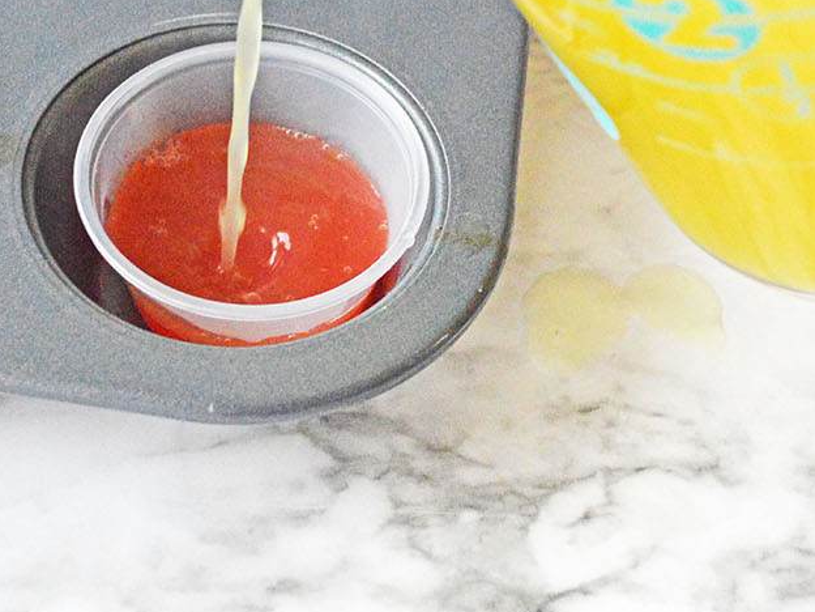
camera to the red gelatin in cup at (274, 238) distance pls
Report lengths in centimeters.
43.9 centimeters
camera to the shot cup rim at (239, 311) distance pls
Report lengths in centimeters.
41.0 centimeters
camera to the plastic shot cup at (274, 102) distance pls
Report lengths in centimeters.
45.4 centimeters
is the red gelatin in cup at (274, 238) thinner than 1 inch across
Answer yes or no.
No
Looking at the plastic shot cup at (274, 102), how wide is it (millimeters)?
63 millimeters
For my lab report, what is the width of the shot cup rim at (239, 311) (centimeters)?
6.1 centimeters
